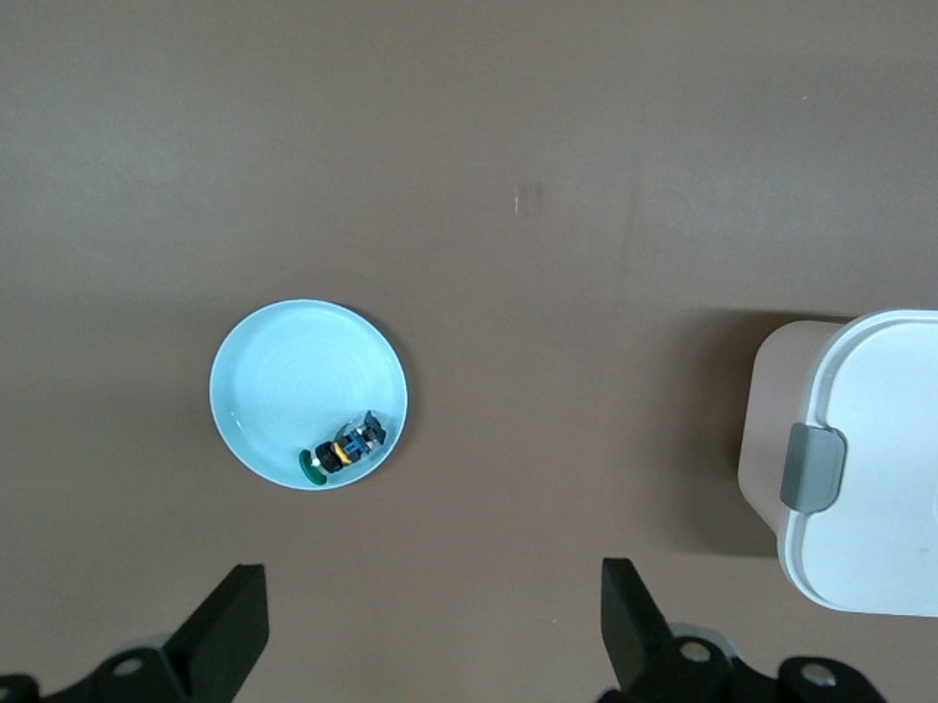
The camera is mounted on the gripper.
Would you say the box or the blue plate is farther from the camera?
The blue plate
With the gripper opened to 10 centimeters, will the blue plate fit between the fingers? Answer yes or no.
No
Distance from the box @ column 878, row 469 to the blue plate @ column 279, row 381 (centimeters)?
Approximately 50.2 centimeters
